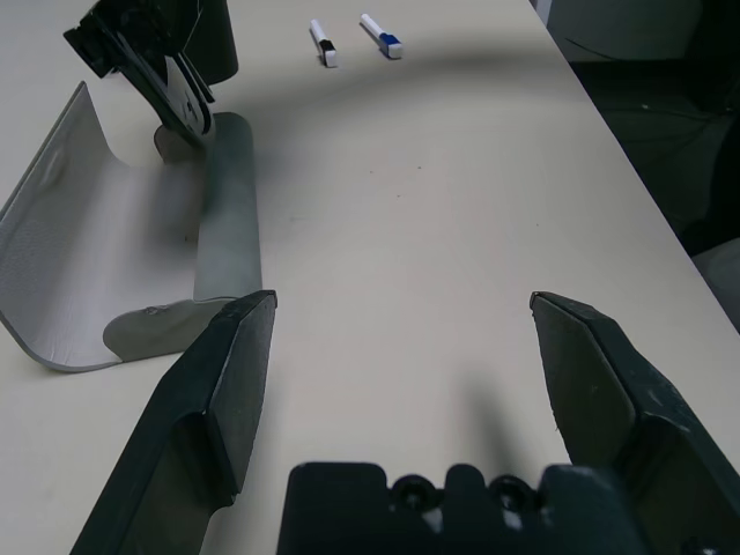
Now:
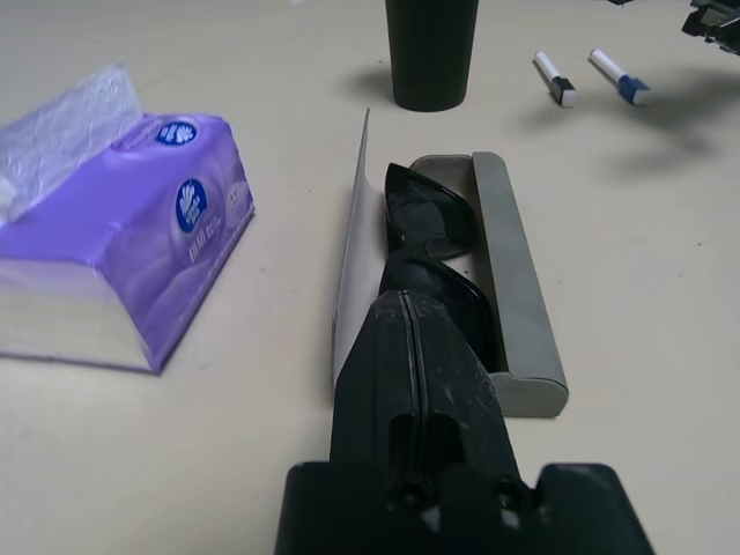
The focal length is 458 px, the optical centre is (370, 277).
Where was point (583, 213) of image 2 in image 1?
[326, 156]
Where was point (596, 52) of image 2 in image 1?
[363, 16]
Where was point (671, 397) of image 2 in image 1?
[370, 297]
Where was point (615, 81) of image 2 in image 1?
[377, 39]
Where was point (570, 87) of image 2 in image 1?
[331, 48]
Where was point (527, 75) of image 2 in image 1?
[301, 42]
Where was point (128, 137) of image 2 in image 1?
out of view
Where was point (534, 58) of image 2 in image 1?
[310, 25]
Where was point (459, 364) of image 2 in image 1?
on the gripper
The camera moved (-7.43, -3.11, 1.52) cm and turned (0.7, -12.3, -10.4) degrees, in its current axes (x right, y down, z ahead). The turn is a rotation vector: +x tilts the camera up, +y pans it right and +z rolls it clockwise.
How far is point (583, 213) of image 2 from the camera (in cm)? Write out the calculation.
In image 1: (326, 156)
Lens distortion: small
Corrected for the turn = (326, 156) rotated by (-0.7, 12.3, 10.4) degrees = (446, 164)
Parallax in x = 446 − 583 = -137 px
Pixels from centre = 446 − 370 = 76 px
Depth = (focal length × move right − pixels from centre × move ahead) ÷ parallax = (458 × (-7.43) − 76 × 1.52) ÷ (-137) = (-3402.94 − 115.52) ÷ (-137) = -3518.46 ÷ (-137) = 25.7 cm
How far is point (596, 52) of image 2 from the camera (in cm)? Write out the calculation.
In image 1: (363, 16)
Lens distortion: small
Corrected for the turn = (363, 16) rotated by (-0.7, 12.3, 10.4) degrees = (510, 27)
Parallax in x = 510 − 596 = -86 px
Pixels from centre = 510 − 370 = 140 px
Depth = (focal length × move right − pixels from centre × move ahead) ÷ parallax = (458 × (-7.43) − 140 × 1.52) ÷ (-86) = (-3402.94 − 212.8) ÷ (-86) = -3615.74 ÷ (-86) = 42.0 cm
